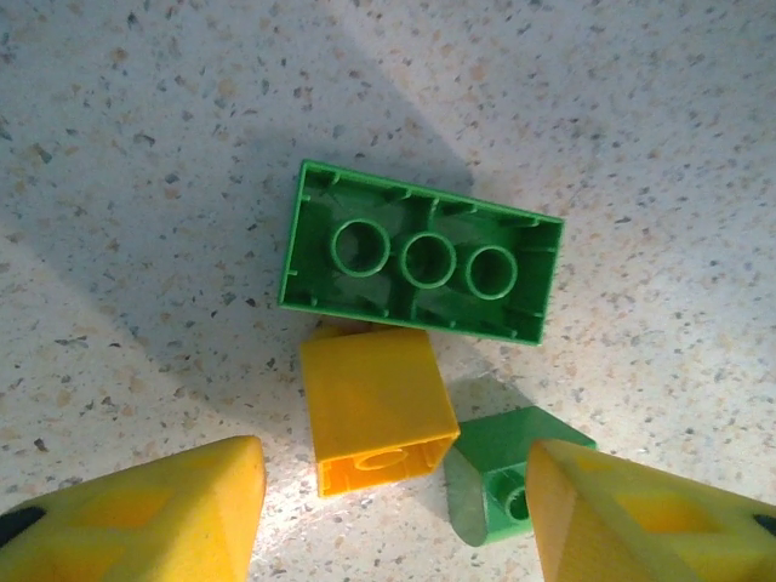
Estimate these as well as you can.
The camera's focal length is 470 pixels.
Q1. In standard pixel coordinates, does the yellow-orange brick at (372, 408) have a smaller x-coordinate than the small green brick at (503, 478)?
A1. Yes

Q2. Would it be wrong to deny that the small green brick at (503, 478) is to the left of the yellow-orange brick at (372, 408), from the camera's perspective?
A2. No

